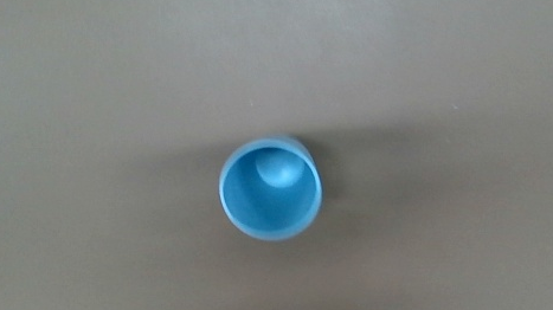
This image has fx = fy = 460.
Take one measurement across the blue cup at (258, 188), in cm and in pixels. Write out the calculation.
Real span ≈ 9.0 cm
Endpoints: (219, 188), (321, 188)
Span in the image = 321 − 219 = 102 px
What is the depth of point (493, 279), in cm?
49.5
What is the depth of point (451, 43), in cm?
42.9
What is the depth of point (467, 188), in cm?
46.8
